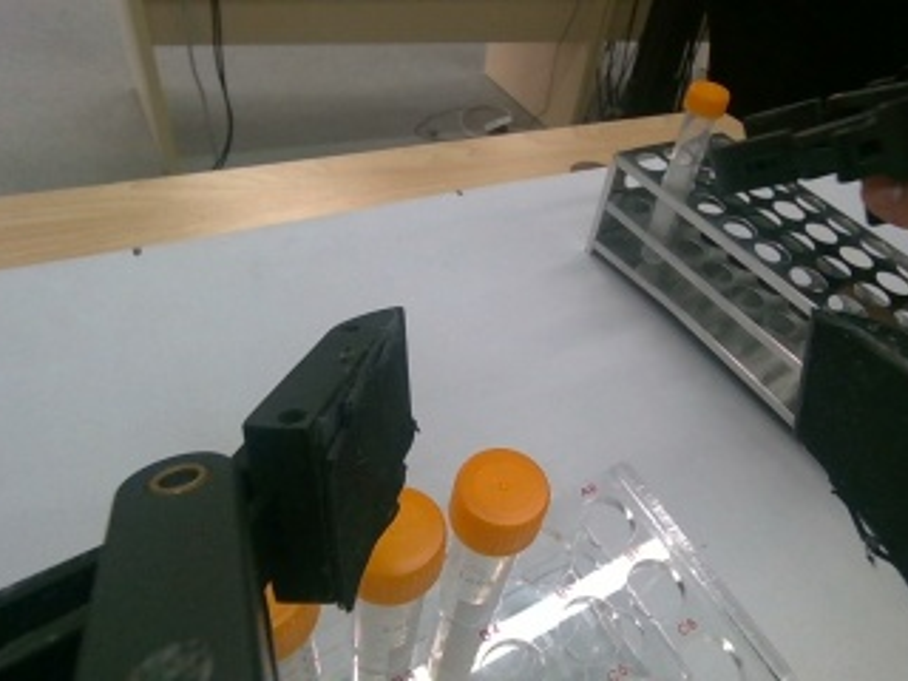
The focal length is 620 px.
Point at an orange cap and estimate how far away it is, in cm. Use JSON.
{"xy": [407, 560], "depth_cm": 11.5}
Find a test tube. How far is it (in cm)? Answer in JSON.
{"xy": [503, 489], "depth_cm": 13.2}
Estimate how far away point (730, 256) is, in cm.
33.9
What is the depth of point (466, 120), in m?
2.066
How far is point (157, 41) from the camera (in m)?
1.280
